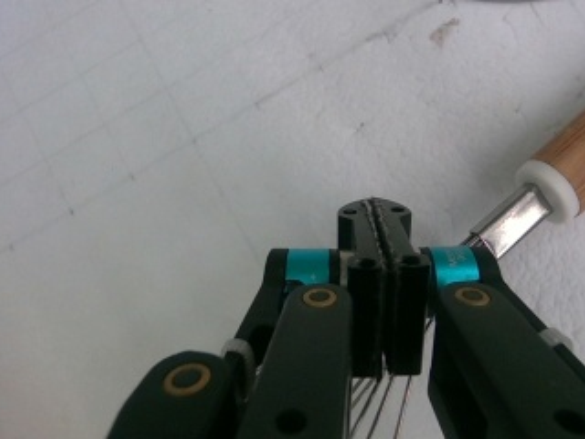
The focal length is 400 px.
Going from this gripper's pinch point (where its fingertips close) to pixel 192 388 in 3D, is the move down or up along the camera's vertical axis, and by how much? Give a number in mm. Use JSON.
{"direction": "down", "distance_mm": 16}

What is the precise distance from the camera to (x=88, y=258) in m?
0.138

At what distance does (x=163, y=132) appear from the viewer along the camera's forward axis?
13.6 cm

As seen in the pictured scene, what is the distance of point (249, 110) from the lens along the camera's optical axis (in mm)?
131

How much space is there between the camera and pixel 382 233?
0.280 ft

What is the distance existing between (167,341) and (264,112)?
8.1 centimetres

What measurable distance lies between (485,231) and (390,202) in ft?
0.114

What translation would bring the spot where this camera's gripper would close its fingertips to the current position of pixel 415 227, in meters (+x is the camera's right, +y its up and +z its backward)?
(0.019, 0.004, -0.011)

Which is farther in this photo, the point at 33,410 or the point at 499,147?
the point at 33,410

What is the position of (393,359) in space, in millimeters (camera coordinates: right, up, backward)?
(20, -27, -76)

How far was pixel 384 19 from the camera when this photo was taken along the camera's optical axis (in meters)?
0.126

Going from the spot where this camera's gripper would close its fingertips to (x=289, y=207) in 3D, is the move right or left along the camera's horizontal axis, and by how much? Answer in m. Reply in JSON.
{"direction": "left", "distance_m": 0.020}

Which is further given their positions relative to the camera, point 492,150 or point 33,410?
point 33,410

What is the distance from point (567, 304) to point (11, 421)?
18.3 centimetres

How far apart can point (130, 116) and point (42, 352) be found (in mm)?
84

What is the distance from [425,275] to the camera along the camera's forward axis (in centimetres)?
7.1

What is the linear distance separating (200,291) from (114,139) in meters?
0.059

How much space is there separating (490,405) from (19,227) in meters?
0.152

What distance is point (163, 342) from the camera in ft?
0.436

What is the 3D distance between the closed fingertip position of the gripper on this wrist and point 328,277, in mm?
35

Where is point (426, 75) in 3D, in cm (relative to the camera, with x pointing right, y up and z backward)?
(4.3, 4.6, -12.3)

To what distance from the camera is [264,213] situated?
0.129 m

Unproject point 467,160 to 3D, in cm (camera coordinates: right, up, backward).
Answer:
(5.5, 1.9, -12.0)

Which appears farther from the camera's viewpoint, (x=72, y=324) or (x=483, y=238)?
(x=72, y=324)

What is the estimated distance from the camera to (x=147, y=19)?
0.138 m
